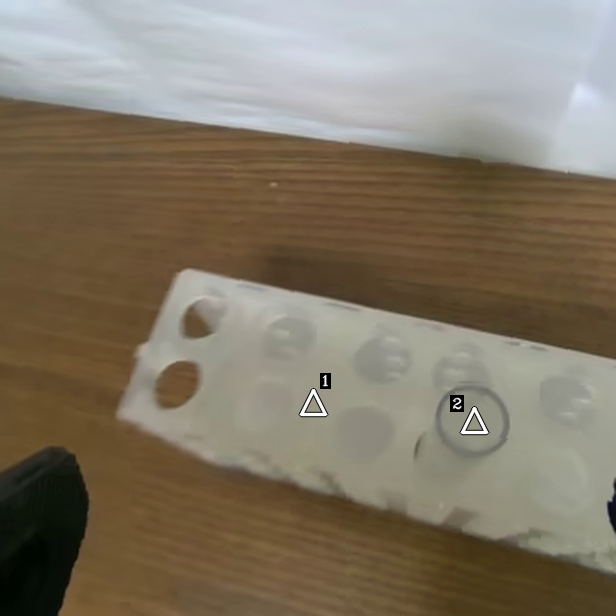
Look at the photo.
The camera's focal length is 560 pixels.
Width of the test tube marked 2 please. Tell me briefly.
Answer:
The test tube marked 2 is roughly 19 millimetres across.
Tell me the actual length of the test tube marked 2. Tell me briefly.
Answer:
At its longest, the test tube marked 2 measures roughly 31 millimetres.
